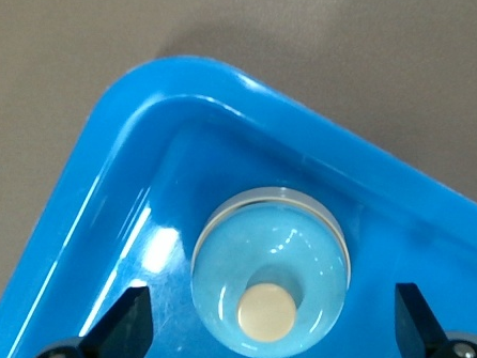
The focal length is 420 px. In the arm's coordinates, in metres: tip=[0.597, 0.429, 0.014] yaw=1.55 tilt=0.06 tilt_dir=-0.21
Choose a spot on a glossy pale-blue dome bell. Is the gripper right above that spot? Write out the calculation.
Glossy pale-blue dome bell: pixel (270, 270)
Going straight down, the gripper lands at: (272, 292)
Error right in the image ~ 0.001 m
Error up in the image ~ 0.019 m
Image right, in the arm's axes = (cos(yaw), sin(yaw)) = (cos(1.55), sin(1.55)) = (0.021, 1.000)
Image up, in the arm's axes = (-sin(yaw), cos(yaw)) = (-1.000, 0.021)
Move = error right * image right + error up * image up = 0.001 * (0.021, 1.000) + 0.019 * (-1.000, 0.021) = (-0.019, 0.001) m
Target = tip + move = (0.597, 0.429) + (-0.019, 0.001) = (0.578, 0.430) m
Length of the move = sqrt((-0.019)**2 + 0.001**2) = 0.019 m
Lined up (within 0.02 m)? 0.019 < 0.02, so yes
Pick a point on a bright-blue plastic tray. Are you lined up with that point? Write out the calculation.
Bright-blue plastic tray: pixel (83, 204)
Going straight down, the gripper lands at: (272, 292)
Error right in the image ~ -0.061 m
Error up in the image ~ 0.044 m
Image right, in the arm's axes = (cos(yaw), sin(yaw)) = (cos(1.55), sin(1.55)) = (0.021, 1.000)
Image up, in the arm's axes = (-sin(yaw), cos(yaw)) = (-1.000, 0.021)
Move = error right * image right + error up * image up = -0.061 * (0.021, 1.000) + 0.044 * (-1.000, 0.021) = (-0.045, -0.060) m
Target = tip + move = (0.597, 0.429) + (-0.045, -0.060) = (0.552, 0.369) m
Length of the move = sqrt((-0.045)**2 + (-0.060)**2) = 0.075 m
Lined up (within 0.02 m)? 0.075 >= 0.02, so no
